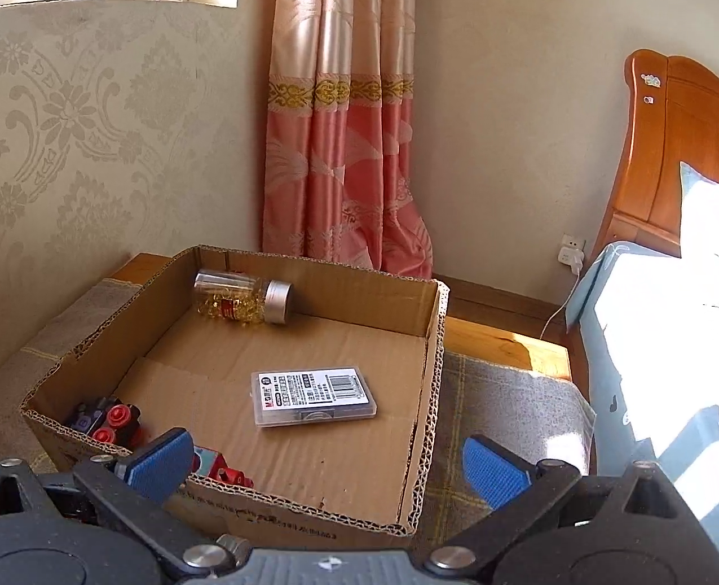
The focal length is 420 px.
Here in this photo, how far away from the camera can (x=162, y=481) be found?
0.098 metres

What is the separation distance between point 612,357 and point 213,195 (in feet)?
3.142

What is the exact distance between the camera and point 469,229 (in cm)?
139.7

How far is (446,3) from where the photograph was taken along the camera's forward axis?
1046mm

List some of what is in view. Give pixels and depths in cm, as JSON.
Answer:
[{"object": "capsule bottle", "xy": [243, 296], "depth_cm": 37.4}, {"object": "cardboard box", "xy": [433, 357], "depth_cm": 29.2}]

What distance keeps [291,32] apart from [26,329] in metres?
0.677

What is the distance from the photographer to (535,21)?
1006 millimetres

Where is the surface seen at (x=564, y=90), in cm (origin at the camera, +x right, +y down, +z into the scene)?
(64.1, -64.2, 109.0)

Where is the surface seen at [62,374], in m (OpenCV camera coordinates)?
(-0.205, 0.052, 0.234)

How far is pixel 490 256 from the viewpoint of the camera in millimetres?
1424

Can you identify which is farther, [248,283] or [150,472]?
[248,283]

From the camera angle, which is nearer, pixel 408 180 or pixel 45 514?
pixel 45 514

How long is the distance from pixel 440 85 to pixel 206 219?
0.876 meters

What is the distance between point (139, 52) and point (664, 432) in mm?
1011

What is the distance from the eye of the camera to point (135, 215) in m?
0.522

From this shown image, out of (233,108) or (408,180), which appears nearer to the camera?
(233,108)

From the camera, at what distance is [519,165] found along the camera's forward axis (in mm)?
1252

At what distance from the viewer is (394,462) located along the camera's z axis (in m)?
0.270
